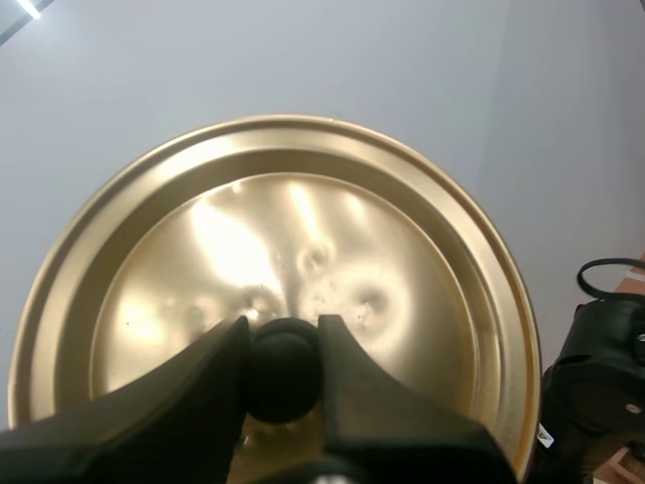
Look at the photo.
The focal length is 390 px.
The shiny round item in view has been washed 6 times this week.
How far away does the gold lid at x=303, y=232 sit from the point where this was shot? approximately 15.8 cm
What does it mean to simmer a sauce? Cook it just below boiling
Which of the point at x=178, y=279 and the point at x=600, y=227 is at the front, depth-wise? the point at x=178, y=279
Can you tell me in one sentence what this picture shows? A dark two-fingered gripper is at the black knob of a round gold lid, with a pale grey surface behind it.
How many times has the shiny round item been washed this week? 6 times
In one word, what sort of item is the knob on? Lid
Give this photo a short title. Gripper at a gold lid's knob
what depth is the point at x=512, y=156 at approximately 53.9 cm
